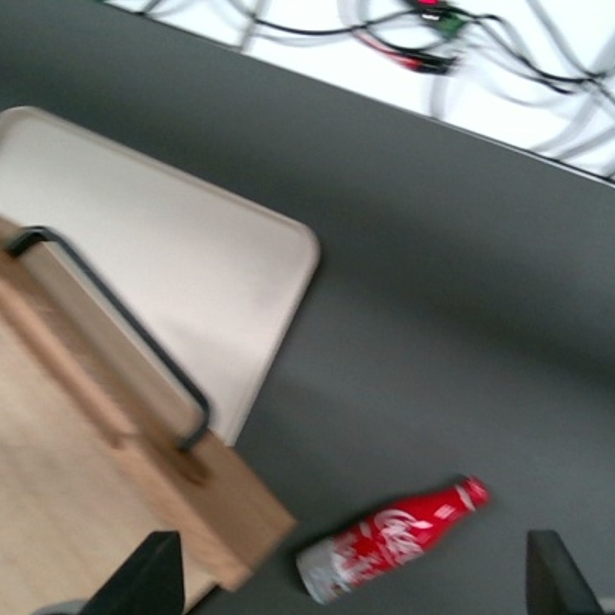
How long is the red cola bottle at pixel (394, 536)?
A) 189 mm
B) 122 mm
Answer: A)
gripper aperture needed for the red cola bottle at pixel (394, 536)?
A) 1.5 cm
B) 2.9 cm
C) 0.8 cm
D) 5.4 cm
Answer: D)
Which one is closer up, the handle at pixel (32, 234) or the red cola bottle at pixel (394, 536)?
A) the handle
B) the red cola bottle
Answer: A)
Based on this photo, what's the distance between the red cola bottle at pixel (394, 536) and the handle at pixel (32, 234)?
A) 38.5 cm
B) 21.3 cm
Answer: A)
